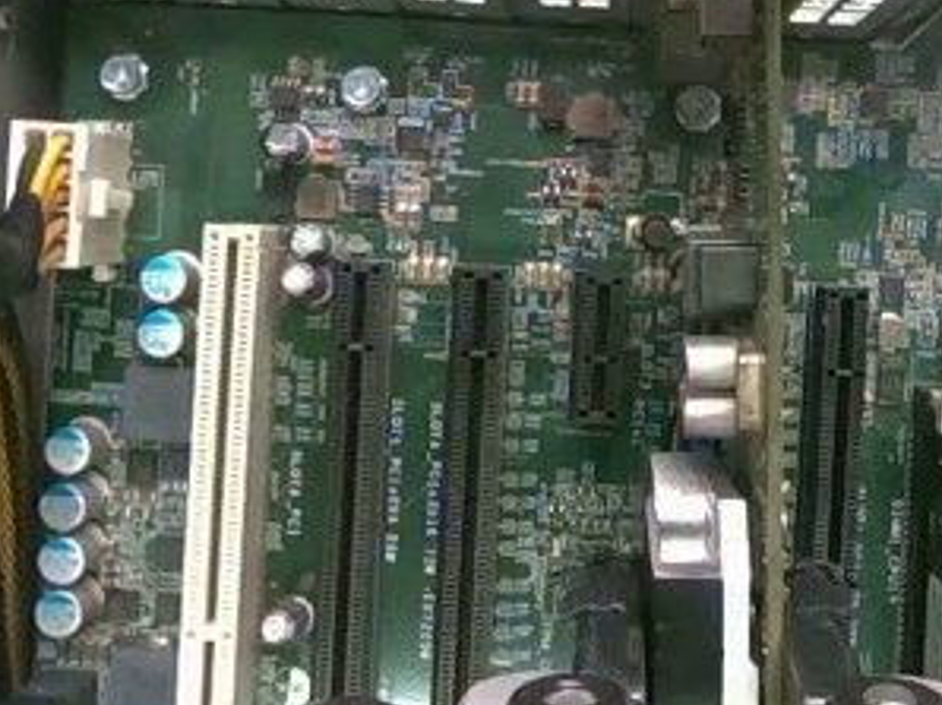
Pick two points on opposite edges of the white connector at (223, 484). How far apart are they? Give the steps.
Real size ≈ 1.4 cm
Edges: (189, 482), (271, 487)
Size in pixels = √((271 - 189)² + (487 - 482)²) = 82 px
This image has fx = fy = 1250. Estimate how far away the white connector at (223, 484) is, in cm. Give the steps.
Distance from the camera = focal length × real size / size in pixels = 1250 × 1.4 / 82 = 21.3 cm
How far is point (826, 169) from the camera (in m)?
0.219
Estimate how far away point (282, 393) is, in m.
0.214
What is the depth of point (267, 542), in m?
0.213
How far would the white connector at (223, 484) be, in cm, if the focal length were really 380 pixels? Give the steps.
Distance from the camera = focal length × real size / size in pixels = 380 × 1.4 / 82 = 6.5 cm
